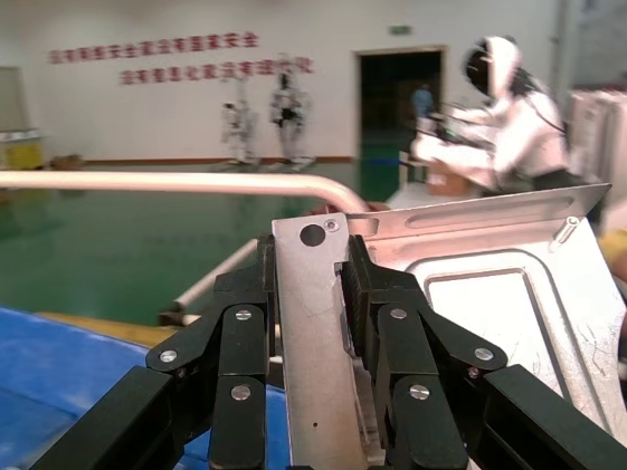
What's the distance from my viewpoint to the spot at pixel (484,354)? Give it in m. 0.110 metres.
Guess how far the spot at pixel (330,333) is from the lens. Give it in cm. 14.5 centimetres.
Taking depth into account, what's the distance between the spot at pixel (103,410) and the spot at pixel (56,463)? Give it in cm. 1.4 centimetres.
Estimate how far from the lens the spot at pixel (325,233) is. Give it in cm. 16.6 centimetres.
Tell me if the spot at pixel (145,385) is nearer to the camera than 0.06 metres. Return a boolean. False
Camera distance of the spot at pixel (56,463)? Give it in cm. 7.6 centimetres.
